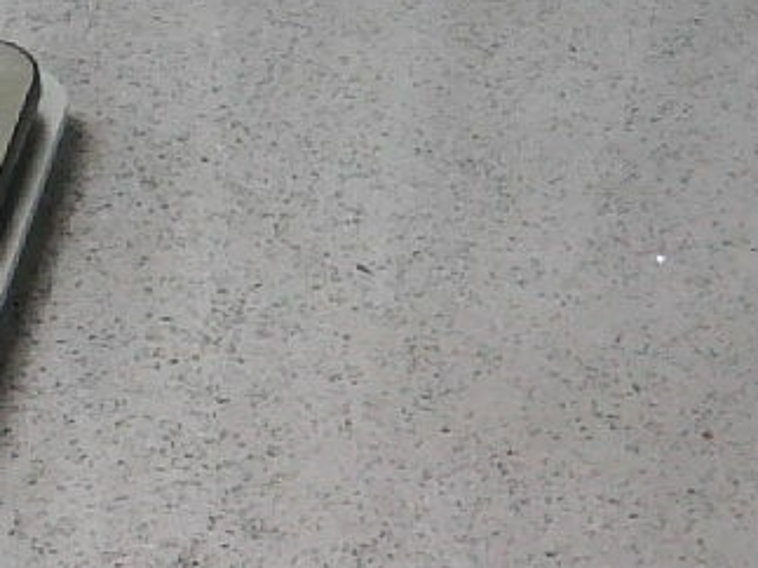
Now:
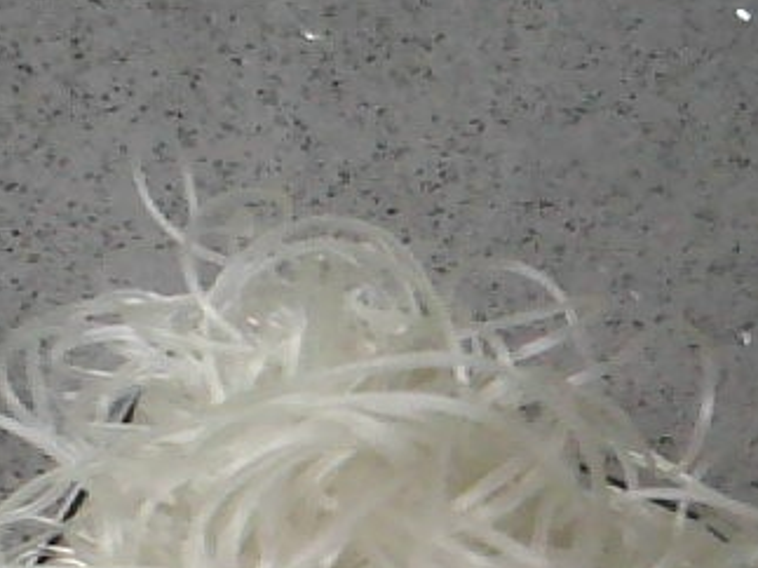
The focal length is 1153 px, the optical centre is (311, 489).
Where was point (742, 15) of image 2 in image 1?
out of view
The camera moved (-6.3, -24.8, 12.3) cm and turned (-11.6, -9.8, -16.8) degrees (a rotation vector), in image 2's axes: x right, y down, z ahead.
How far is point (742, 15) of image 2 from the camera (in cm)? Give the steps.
Same point in image 1: out of view, so can't triangulate
Estimated depth ≈ 35.4 cm
